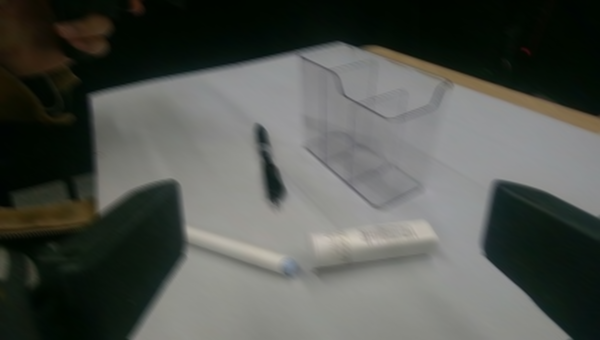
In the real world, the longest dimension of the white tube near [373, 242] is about 9cm.
